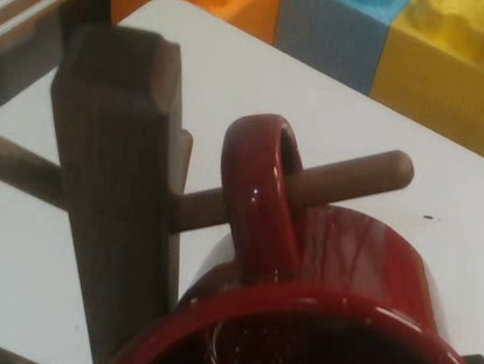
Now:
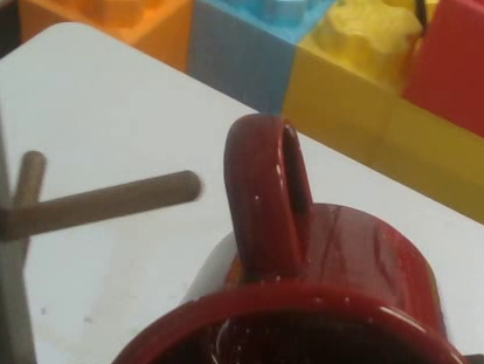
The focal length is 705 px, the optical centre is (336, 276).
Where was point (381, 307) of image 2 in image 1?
moved
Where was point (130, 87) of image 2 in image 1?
[230, 65]
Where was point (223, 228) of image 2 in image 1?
hidden
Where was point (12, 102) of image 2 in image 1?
hidden
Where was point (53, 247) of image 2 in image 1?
hidden
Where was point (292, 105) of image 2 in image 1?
[381, 87]
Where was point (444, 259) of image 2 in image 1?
out of view
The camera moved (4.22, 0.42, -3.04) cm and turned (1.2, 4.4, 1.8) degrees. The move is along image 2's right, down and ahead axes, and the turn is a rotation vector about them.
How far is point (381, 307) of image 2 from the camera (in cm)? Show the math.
Match in image 1: it moved, so can't triangulate
Depth by eye ≈ 13.0 cm
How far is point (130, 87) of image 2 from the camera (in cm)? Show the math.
Match in image 1: (230, 65)
Lens distortion: small
Corrected for the turn = (230, 65) rotated by (-1.2, -4.4, -1.8) degrees = (168, 82)
Parallax in x = 168 − 130 = 38 px
Pixels from centre = 168 − 336 = -168 px
Depth = (focal length × move right − pixels from centre × move ahead) ÷ parallax = (705 × 4.22 − (-168) × (-3.04)) ÷ 38 = (2975.1 − 510.72) ÷ 38 = 2464.38 ÷ 38 = 64.9 cm
